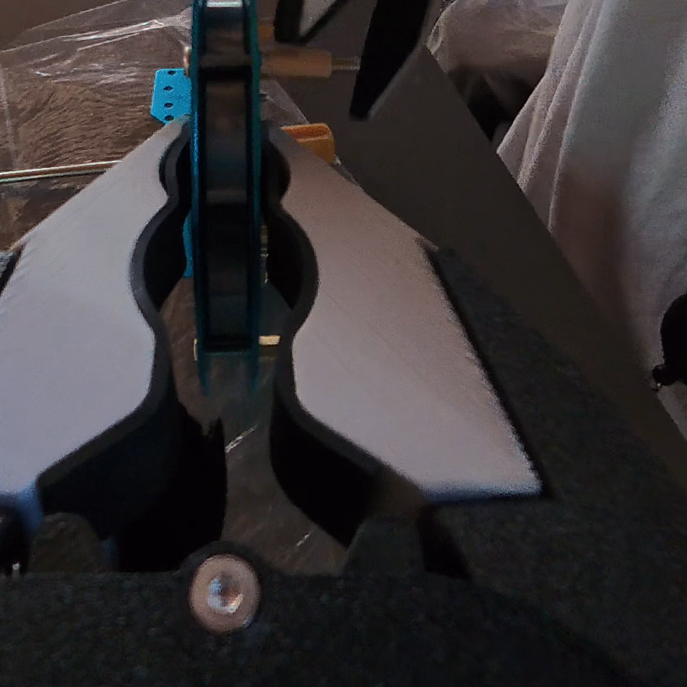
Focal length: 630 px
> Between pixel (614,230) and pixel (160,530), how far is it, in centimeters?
19.6 cm
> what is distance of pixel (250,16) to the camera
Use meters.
0.113 m
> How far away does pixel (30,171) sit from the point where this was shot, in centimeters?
22.4 cm
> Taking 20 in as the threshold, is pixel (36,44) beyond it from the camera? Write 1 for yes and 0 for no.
0
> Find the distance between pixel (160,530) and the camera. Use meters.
0.191 m
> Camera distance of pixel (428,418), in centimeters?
7.7 cm
